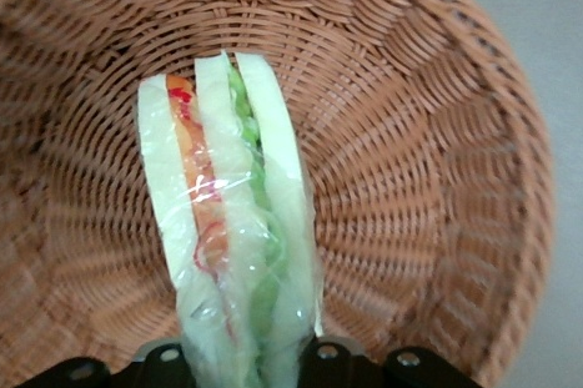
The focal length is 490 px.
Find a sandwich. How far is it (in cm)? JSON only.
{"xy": [232, 222], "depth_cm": 12.7}
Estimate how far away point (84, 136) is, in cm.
24.4
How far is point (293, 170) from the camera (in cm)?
13.1
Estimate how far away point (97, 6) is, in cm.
21.5
